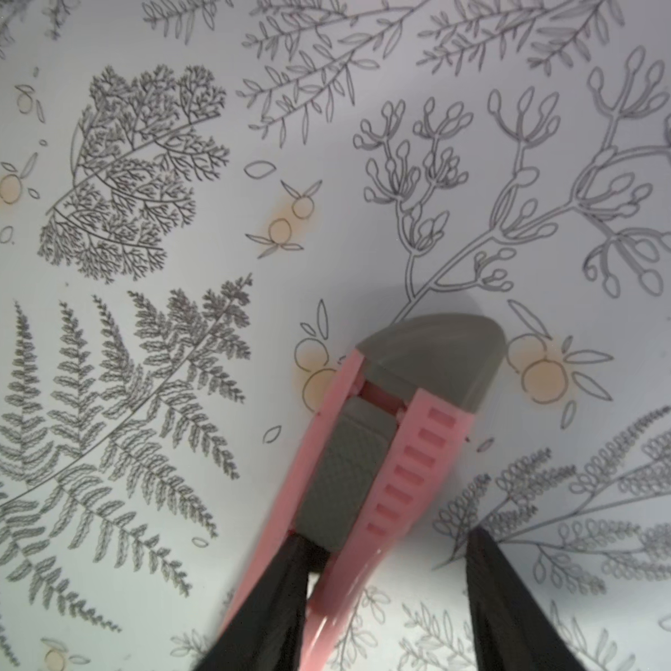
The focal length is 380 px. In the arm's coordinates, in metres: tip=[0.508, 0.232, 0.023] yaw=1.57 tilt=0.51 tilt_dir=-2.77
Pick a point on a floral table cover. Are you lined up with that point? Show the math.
Floral table cover: at (654, 406)
Spot straight below the gripper: (384, 552)
Gap right in the picture ~ 0.064 m
Gap up in the picture ~ 0.036 m
Picture right, in the arm's axes = (cos(yaw), sin(yaw)) = (cos(1.57), sin(1.57)) = (0.001, 1.000)
Picture up, in the arm's axes = (-sin(yaw), cos(yaw)) = (-1.000, 0.001)
Move = gap right * picture right + gap up * picture up = 0.064 * (0.001, 1.000) + 0.036 * (-1.000, 0.001) = (-0.036, 0.064) m
Goal = tip + move = (0.508, 0.232) + (-0.036, 0.064) = (0.472, 0.296) m
Distance to move = sqrt((-0.036)**2 + 0.064**2) = 0.073 m
Lined up (within 0.02 m)? 0.073 >= 0.02, so no
